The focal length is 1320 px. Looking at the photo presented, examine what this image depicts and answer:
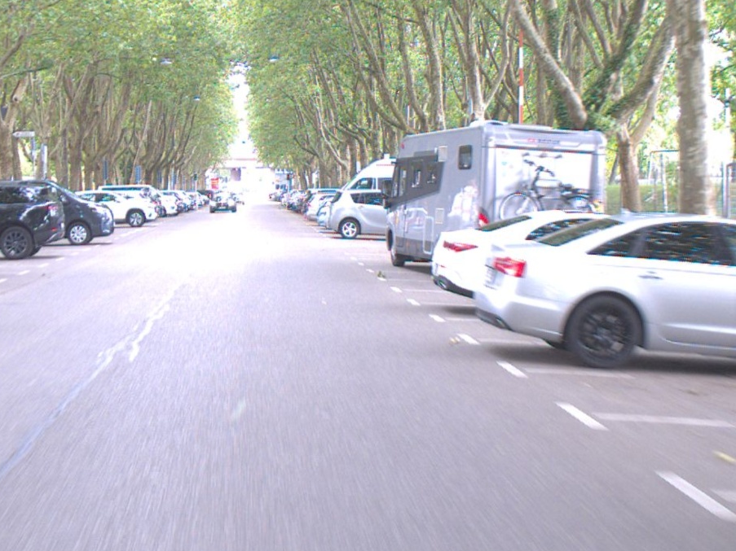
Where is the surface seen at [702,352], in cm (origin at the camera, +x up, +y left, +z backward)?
(-67, -312, -1261)

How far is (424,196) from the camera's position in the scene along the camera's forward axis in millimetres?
26852

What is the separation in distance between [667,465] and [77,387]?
4.76 meters

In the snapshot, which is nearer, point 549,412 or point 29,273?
point 549,412

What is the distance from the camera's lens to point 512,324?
1266cm

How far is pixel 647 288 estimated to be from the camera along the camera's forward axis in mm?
12490

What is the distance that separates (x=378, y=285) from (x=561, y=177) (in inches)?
148

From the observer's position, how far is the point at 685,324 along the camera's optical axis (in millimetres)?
12599

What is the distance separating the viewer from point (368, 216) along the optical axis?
43.6 metres

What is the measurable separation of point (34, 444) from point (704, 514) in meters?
3.98

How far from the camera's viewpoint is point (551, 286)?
12.5m

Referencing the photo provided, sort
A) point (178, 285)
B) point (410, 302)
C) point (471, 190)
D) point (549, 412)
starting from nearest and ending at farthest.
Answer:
point (549, 412) < point (410, 302) < point (178, 285) < point (471, 190)

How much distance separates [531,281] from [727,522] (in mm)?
6142

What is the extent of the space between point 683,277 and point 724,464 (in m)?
4.74

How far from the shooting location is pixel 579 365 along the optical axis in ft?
41.4

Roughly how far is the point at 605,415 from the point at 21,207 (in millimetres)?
24520

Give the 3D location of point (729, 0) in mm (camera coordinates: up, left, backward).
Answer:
(12882, -17737, -64996)

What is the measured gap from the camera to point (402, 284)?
2323 cm

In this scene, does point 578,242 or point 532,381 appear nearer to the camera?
point 532,381

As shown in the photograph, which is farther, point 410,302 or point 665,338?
point 410,302

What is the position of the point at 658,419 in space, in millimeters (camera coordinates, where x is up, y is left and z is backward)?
(-969, -2053, -9558)

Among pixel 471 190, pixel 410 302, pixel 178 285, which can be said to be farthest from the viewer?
pixel 471 190

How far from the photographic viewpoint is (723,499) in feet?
22.9
